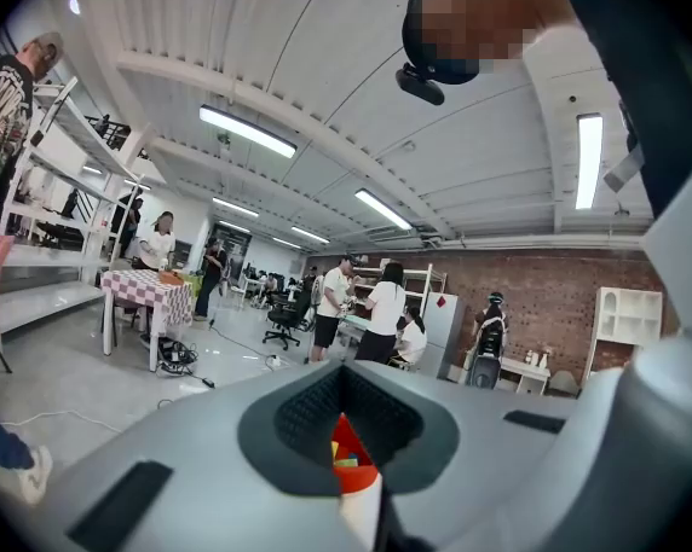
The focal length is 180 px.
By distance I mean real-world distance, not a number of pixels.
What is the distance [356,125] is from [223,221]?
183.98 inches

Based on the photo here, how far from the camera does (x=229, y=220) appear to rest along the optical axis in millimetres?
4569

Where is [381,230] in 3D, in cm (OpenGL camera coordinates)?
(84.0, 107.8, -415.7)

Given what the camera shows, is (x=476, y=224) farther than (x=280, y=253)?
No

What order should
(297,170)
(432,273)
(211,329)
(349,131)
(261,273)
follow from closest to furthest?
(349,131), (211,329), (297,170), (432,273), (261,273)

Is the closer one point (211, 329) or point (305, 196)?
point (211, 329)

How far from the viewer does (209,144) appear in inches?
83.91

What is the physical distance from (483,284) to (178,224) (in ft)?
24.491

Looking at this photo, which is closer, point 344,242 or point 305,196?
point 305,196

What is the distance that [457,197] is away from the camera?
232.6 cm

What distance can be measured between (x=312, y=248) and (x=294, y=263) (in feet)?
2.647

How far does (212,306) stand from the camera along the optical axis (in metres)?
3.433

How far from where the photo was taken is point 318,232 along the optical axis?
504.2cm

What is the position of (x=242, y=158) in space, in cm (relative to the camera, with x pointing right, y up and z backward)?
(-174.4, 200.0, -250.6)

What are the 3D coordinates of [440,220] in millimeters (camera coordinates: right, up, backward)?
(1742, 1014, -3054)

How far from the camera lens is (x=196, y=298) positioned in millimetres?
2646

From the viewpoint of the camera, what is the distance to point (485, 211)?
238.7 cm

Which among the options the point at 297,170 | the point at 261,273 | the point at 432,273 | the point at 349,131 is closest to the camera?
the point at 349,131

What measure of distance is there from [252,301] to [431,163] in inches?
206.70

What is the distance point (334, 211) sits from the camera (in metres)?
3.947

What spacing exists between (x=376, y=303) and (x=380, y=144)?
5.884ft

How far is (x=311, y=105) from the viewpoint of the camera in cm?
143.3

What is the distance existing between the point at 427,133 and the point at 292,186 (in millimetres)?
2580
